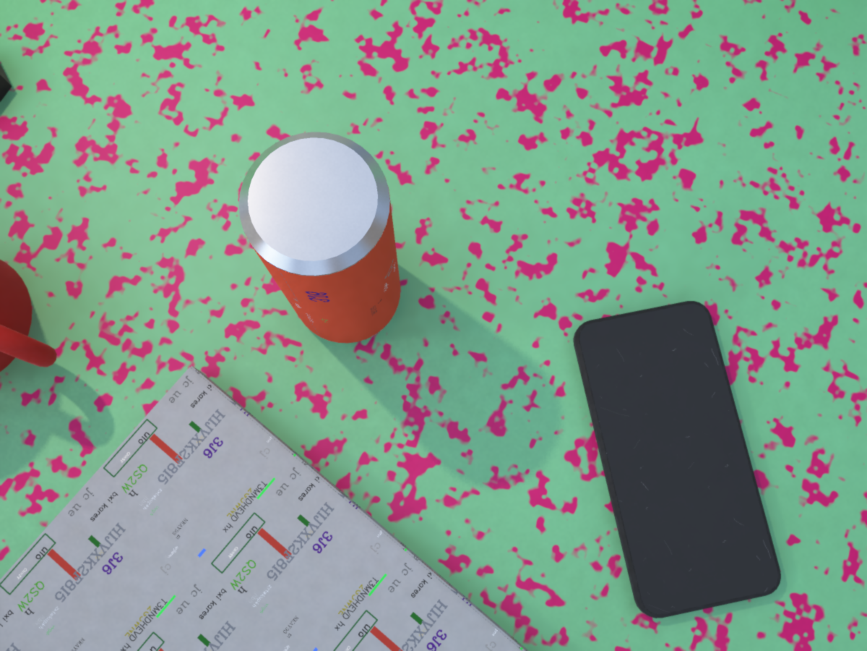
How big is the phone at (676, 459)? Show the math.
Real size ≈ 14.0 cm
Endpoints: (641, 310), (712, 606)
Size in the image = √((712 − 641)² + (606 − 310)²) = 304 px
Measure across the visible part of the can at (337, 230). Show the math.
Real size ≈ 5.1 cm
Endpoints: (271, 275), (389, 196)
Size in the image = √((389 − 271)² + (275 − 196)²) = 142 px
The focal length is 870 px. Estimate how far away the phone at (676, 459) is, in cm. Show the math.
Depth = focal length × real size ÷ size in the image = 870 × 14.0 ÷ 304 = 40.1 cm
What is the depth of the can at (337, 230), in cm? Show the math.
Depth = focal length × real size ÷ size in the image = 870 × 5.1 ÷ 142 = 31.2 cm
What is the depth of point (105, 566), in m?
0.387
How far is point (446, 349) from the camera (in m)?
0.428
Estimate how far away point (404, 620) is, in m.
0.383
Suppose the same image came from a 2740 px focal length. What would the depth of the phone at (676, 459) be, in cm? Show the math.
Depth = focal length × real size ÷ size in the image = 2740 × 14.0 ÷ 304 = 126.2 cm
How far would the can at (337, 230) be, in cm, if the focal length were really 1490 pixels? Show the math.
Depth = focal length × real size ÷ size in the image = 1490 × 5.1 ÷ 142 = 53.5 cm
